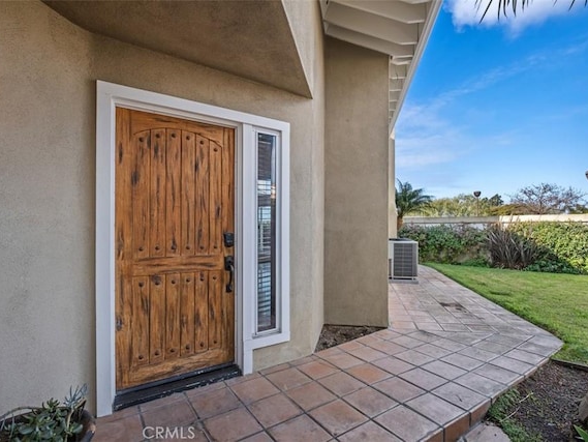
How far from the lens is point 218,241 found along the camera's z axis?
2.80m

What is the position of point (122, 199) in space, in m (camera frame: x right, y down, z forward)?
(-1.38, -0.18, 2.37)

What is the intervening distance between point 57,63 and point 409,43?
3945mm

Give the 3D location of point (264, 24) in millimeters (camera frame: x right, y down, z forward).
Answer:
(-207, -1380, 2024)

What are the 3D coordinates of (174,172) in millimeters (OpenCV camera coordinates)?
(-1053, -430, 2574)

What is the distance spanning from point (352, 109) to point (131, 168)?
3.03 m

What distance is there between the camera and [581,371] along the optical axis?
9.01 feet

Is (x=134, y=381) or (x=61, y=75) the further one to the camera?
(x=134, y=381)

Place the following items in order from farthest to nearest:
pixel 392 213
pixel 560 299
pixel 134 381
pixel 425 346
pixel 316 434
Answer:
pixel 392 213, pixel 560 299, pixel 425 346, pixel 134 381, pixel 316 434

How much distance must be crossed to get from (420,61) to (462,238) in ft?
25.8

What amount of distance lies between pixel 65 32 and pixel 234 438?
115 inches

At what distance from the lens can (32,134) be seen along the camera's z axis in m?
1.83

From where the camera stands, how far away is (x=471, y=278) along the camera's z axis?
23.9ft

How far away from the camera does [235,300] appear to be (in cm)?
287

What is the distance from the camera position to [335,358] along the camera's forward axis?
3059mm

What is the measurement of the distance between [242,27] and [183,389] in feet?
9.48

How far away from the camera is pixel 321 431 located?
1.94 m

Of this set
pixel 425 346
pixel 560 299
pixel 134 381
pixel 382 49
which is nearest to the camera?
pixel 134 381

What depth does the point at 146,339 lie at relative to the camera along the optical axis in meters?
2.48

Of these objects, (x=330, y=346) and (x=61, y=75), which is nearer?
(x=61, y=75)

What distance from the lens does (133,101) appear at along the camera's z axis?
2.32 m

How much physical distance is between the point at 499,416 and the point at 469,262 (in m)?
9.39

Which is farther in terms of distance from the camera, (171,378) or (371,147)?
(371,147)
